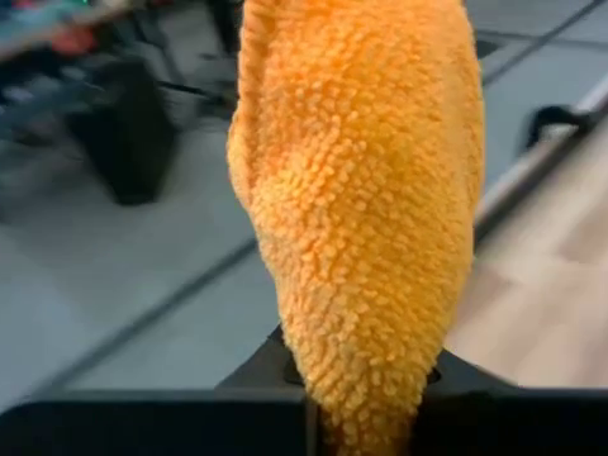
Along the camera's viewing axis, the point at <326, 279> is 6.6 cm out.
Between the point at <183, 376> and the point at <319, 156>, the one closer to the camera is the point at <319, 156>.
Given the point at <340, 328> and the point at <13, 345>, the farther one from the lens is the point at <13, 345>.
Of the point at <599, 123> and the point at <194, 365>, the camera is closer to the point at <599, 123>.
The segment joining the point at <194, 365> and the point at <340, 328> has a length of 145.9 cm.
